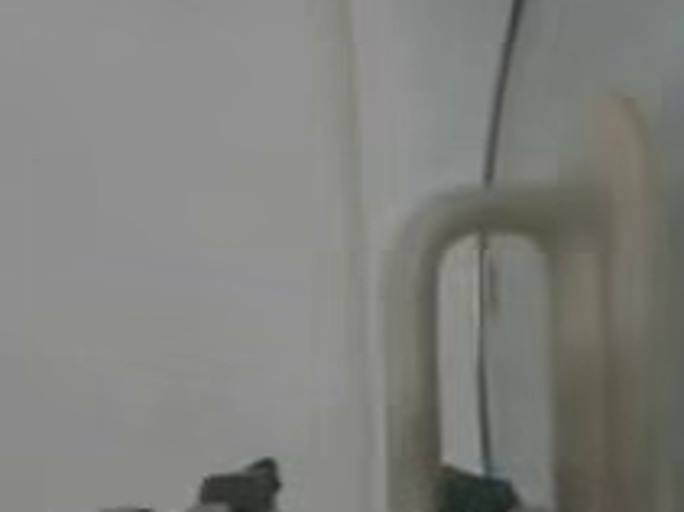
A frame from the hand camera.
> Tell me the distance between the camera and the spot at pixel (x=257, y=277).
The estimated depth of the spot at pixel (x=257, y=277) from the camera is 0.52 m.
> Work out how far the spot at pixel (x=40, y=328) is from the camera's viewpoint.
The camera is separated from the spot at pixel (x=40, y=328) by 0.50 m.
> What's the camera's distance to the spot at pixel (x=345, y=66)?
The z-distance from the camera to the spot at pixel (x=345, y=66) is 0.53 m.
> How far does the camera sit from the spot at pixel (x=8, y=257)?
Relative to the camera, the spot at pixel (x=8, y=257) sits at a depth of 0.50 m.
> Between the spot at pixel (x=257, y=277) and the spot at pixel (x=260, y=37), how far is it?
The distance separating the spot at pixel (x=260, y=37) and the spot at pixel (x=257, y=277) is roughly 0.12 m.
